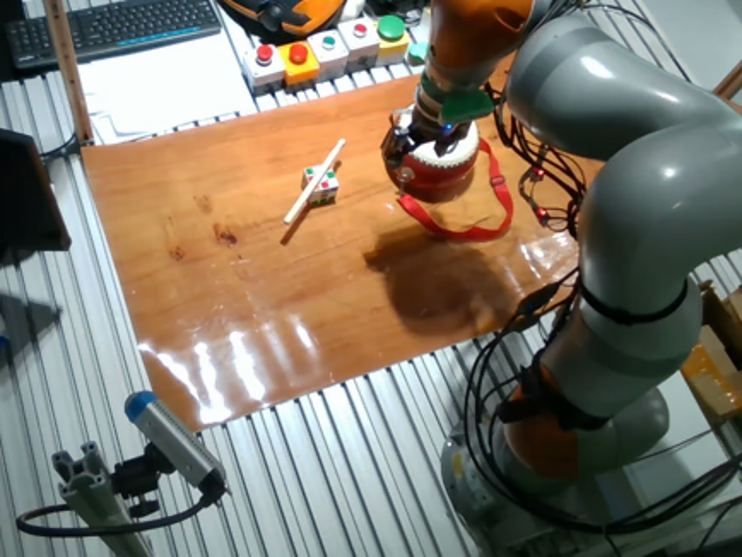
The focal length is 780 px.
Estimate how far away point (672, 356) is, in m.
0.836
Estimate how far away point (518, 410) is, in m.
0.968
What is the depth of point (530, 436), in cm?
95.3
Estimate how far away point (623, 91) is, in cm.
81.1
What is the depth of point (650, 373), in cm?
85.3
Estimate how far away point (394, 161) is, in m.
1.306
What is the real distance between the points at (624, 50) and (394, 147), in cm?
46.2
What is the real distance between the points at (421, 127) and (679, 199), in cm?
56.5
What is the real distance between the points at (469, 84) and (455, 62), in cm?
5.3
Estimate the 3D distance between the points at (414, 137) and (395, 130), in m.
0.036
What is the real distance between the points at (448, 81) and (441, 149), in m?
0.260
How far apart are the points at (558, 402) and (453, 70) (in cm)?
46.0
